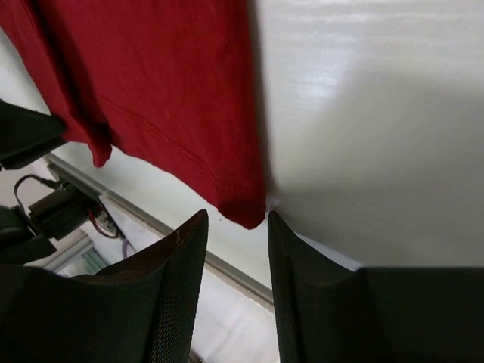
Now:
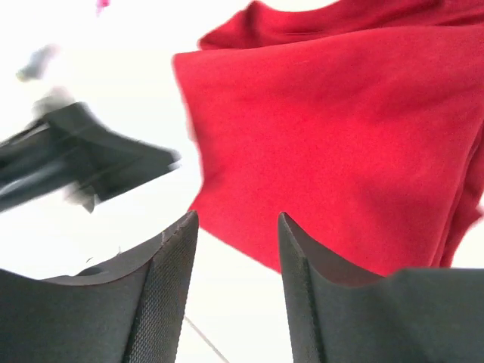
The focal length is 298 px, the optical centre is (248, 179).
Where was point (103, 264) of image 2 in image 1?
on the gripper
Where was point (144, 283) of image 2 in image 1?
on the gripper
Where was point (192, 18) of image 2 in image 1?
out of view
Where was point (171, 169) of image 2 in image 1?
moved
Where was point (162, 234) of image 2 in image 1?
on the gripper
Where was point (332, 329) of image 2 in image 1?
on the gripper
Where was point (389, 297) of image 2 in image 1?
on the gripper
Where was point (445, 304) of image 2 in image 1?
on the gripper
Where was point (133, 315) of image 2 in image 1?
on the gripper
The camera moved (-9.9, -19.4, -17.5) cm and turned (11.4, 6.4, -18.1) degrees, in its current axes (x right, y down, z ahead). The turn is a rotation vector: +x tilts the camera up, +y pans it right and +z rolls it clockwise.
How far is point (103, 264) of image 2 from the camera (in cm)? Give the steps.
Match in image 1: it moves with the camera, so can't triangulate
Depth by eye ≈ 8.3 cm
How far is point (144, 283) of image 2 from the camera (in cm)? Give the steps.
Match in image 1: it moves with the camera, so can't triangulate
Depth by eye ≈ 7.4 cm
